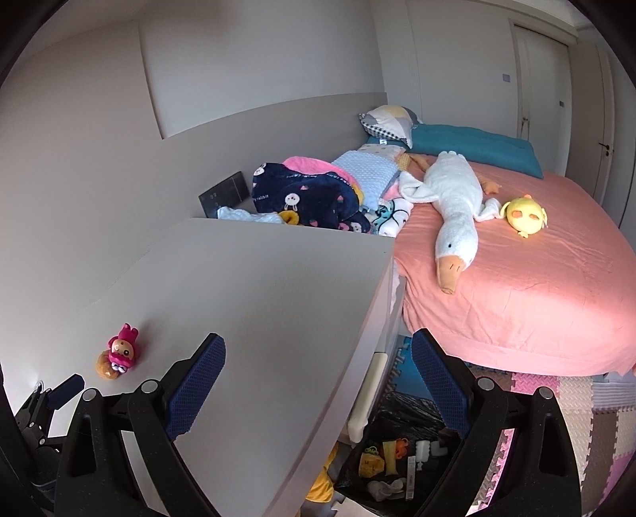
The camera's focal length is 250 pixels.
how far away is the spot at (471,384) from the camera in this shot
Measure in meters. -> The spot at (471,384) sits about 0.067 m away.
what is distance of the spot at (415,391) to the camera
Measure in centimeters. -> 83.0 cm, roughly.
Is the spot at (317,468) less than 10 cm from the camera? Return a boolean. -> False
